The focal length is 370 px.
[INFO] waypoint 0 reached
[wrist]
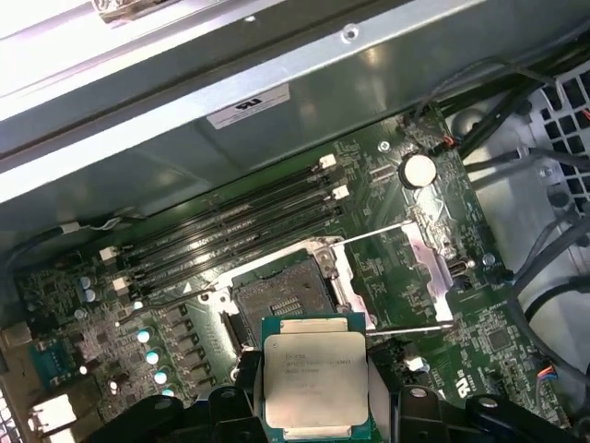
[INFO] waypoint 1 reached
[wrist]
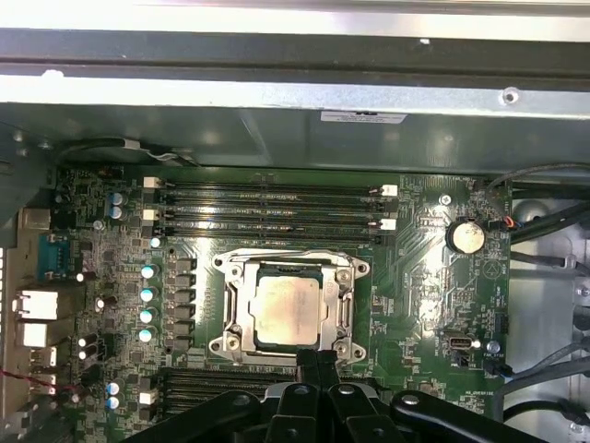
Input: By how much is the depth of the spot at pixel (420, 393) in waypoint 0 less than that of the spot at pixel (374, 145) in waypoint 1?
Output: 6.4 cm.
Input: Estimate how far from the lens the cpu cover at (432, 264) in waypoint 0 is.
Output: About 23.6 cm.
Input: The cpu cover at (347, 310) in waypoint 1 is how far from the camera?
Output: About 23.1 cm.
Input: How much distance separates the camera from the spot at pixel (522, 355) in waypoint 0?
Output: About 23.7 cm.
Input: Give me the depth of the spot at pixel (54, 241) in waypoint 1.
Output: About 23.9 cm.
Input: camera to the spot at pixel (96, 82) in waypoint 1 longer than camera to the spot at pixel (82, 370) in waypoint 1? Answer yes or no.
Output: No.
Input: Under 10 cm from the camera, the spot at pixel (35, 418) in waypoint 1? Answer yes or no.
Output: No.
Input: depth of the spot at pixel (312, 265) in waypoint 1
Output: About 23.3 cm.
